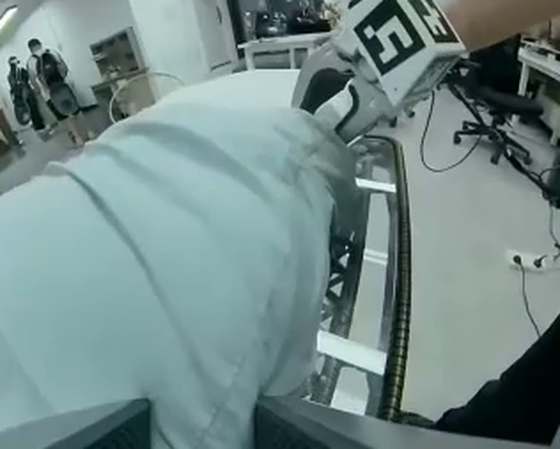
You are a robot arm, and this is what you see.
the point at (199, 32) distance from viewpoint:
14 ft
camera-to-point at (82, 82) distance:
12 ft
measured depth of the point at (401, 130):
8 ft
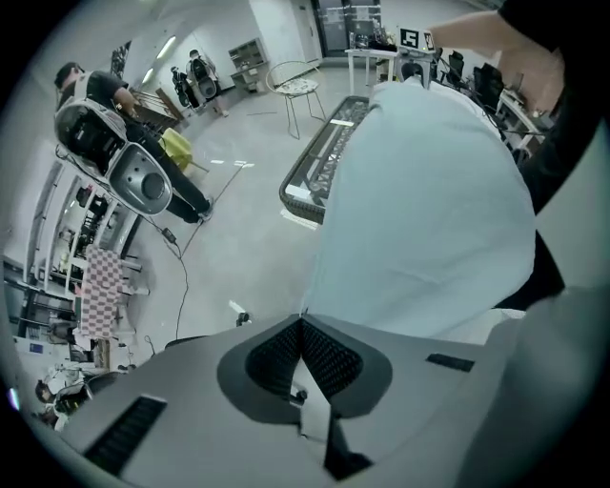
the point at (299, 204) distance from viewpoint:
1 ft
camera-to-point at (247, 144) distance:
5 ft
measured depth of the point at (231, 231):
4 ft
